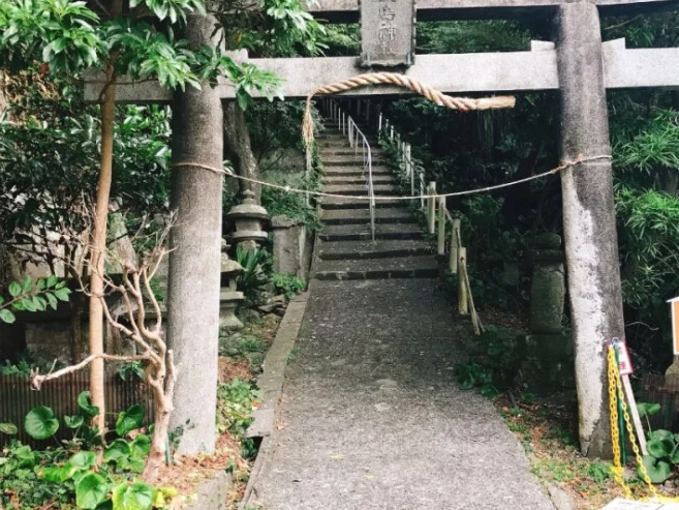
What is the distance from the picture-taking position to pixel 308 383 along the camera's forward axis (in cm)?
744

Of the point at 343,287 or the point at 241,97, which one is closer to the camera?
the point at 241,97

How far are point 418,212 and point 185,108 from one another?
8465 mm

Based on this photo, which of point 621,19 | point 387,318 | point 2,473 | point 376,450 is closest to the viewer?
point 2,473

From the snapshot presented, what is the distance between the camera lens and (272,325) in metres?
9.90

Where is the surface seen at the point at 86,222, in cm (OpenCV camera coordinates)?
(-232, -29, 619)

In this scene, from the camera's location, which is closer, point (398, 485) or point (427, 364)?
point (398, 485)

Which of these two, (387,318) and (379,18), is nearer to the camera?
(379,18)

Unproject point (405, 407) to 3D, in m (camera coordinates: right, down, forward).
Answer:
(0.69, 1.59, 6.71)

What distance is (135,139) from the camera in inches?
280

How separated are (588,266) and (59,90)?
6173mm

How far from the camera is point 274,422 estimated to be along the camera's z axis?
6375 mm

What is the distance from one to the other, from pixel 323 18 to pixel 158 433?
13.2 ft

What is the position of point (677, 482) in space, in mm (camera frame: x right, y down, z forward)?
(2786, 1874, 5143)

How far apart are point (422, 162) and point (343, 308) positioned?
649cm

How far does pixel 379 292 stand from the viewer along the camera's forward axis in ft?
35.0

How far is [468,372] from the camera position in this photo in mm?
7360

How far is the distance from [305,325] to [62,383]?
13.8 feet

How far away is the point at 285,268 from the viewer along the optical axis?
11474 mm

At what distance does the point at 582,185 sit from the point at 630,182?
164cm

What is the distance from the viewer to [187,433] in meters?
5.52

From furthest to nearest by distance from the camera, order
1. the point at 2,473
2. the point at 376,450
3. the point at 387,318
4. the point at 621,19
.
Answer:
the point at 387,318 > the point at 621,19 > the point at 376,450 > the point at 2,473

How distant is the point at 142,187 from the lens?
7.06m
